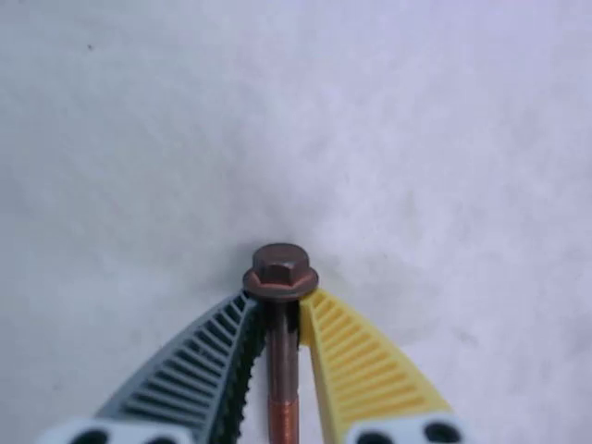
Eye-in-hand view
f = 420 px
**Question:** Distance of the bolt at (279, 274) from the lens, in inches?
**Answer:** 4.6 inches or so.

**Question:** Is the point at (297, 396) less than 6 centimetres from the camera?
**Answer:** No

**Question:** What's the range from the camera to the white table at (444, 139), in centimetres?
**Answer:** 13.0 centimetres.

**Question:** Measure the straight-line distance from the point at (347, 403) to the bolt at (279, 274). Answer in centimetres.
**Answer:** About 4.3 centimetres.

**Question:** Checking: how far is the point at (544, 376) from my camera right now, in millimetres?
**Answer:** That's 146 millimetres.

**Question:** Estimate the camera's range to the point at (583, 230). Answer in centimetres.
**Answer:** Maybe 13.5 centimetres.

